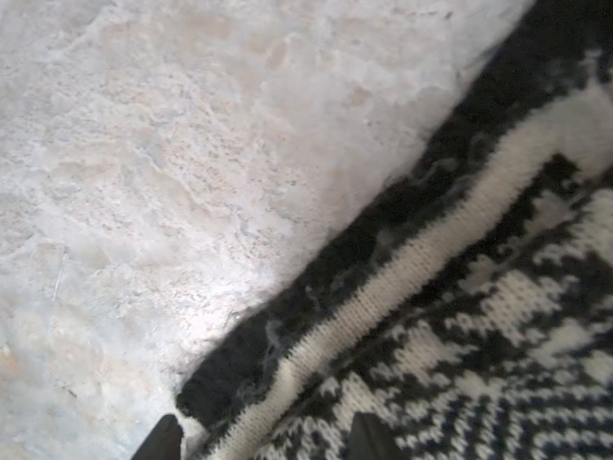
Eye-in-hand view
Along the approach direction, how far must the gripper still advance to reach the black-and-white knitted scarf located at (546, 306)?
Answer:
18 millimeters.
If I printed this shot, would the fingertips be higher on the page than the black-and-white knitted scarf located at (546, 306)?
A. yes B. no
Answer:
B.
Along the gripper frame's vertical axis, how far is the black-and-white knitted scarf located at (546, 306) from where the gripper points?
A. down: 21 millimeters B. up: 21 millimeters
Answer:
B.
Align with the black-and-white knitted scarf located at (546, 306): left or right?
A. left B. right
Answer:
B.
